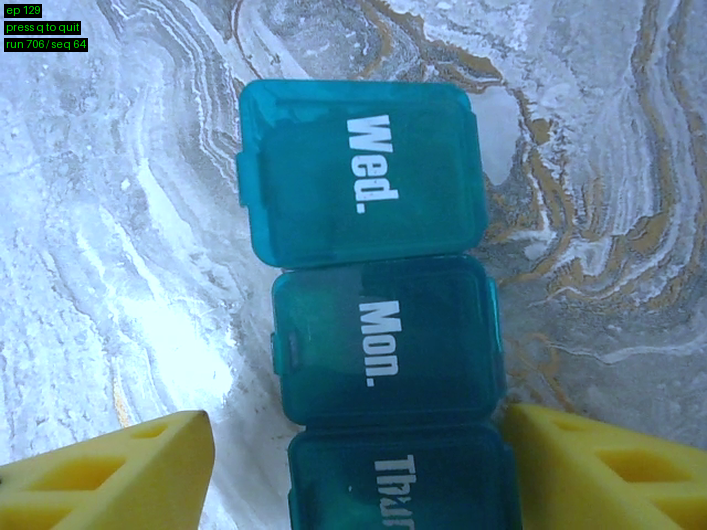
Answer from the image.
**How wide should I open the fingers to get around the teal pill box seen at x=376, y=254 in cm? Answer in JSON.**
{"value_cm": 4.2}

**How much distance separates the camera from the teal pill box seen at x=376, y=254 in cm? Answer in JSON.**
{"value_cm": 7.3}

